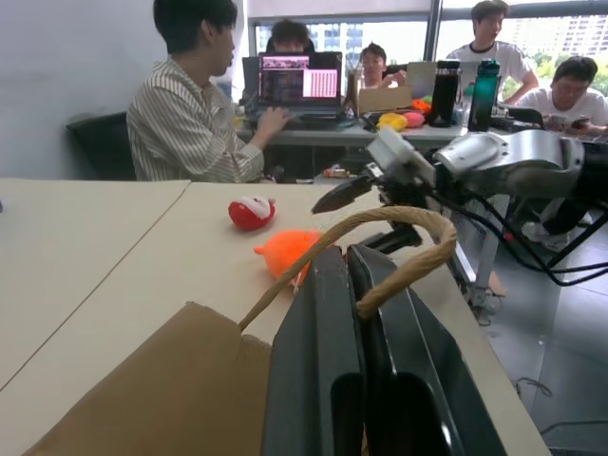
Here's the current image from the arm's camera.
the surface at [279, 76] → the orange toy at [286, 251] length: 38.6 inches
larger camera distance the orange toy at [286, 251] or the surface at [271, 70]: the surface at [271, 70]
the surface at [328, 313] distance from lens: 2.5 inches
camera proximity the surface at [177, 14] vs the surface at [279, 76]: the surface at [177, 14]
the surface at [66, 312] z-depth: 14.7 inches
